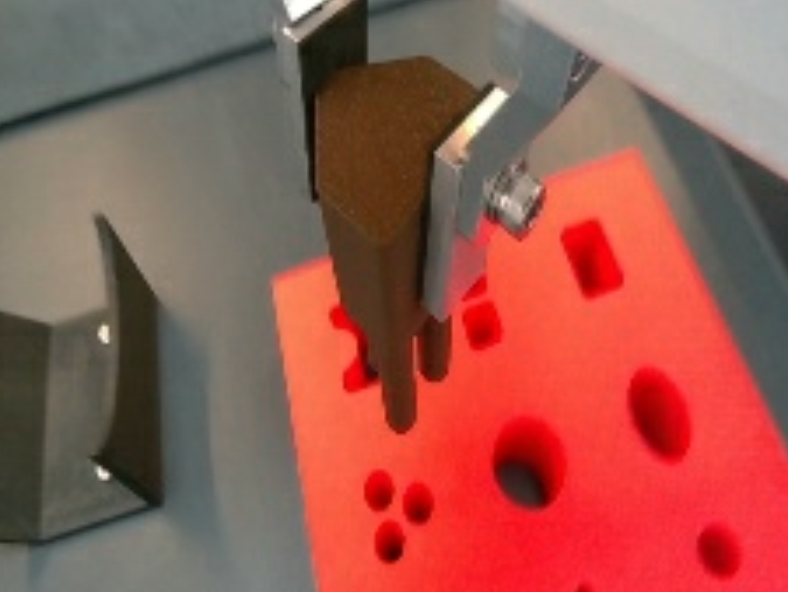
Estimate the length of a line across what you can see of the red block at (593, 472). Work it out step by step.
Actual size ~ 22.9 cm
Opposite edges: (309, 516), (784, 443)
Size in the image = sqrt((784 - 309)**2 + (516 - 443)**2) = 481 px
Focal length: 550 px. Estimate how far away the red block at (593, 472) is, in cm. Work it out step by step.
Depth = focal length * actual size / size in the image = 550 * 22.9 / 481 = 26.2 cm
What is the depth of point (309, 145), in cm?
14.7
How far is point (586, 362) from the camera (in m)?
0.28
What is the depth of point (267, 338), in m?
0.37
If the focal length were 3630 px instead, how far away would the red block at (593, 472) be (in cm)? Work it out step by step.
Depth = focal length * actual size / size in the image = 3630 * 22.9 / 481 = 172.8 cm
